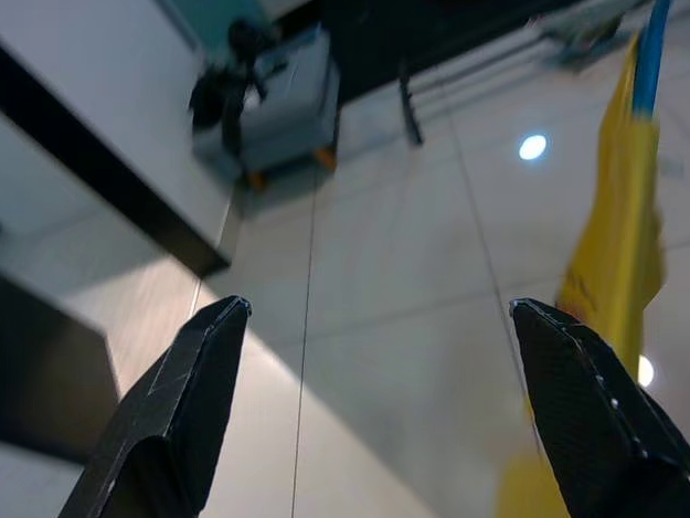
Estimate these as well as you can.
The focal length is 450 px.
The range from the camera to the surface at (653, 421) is 6.8 centimetres.
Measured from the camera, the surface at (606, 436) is 7.3 centimetres away.
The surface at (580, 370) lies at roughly 8.0 centimetres from the camera.
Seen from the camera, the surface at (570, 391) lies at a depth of 8.3 centimetres.
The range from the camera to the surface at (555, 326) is 9.6 centimetres.
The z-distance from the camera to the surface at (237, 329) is 11.0 centimetres.
